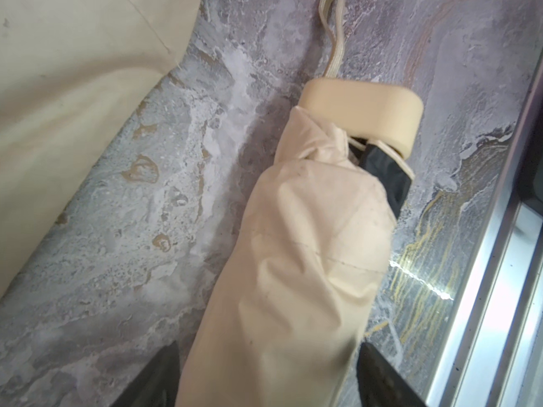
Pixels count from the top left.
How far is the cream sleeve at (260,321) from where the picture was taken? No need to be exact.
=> around 4 inches
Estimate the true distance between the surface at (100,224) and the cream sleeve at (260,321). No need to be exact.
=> around 3 inches
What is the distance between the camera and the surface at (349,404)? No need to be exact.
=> around 6 inches
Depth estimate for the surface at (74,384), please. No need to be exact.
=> around 5 inches
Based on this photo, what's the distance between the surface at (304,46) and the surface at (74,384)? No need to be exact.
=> around 8 inches
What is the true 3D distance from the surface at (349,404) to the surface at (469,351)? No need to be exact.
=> around 3 inches
